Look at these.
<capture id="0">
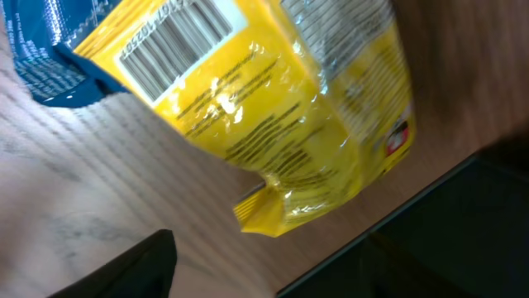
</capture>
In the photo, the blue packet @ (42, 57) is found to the left of the gripper.
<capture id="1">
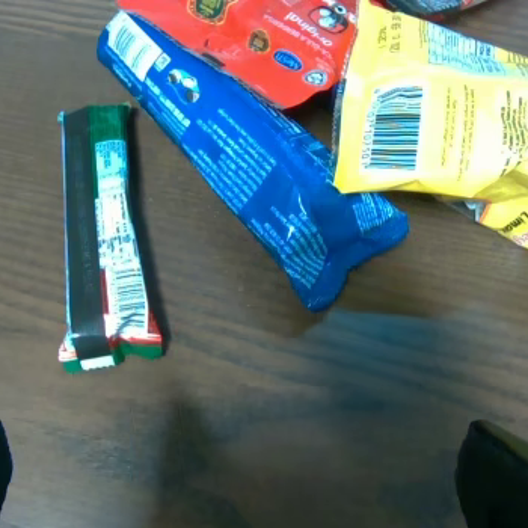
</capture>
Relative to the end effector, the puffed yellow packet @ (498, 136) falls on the right.
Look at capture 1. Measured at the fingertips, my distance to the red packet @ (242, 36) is eighteen centimetres.
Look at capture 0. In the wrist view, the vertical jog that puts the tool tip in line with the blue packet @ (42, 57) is six centimetres up.
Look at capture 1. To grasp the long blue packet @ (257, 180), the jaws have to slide right.
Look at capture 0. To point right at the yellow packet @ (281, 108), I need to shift one centimetre right and five centimetres up.
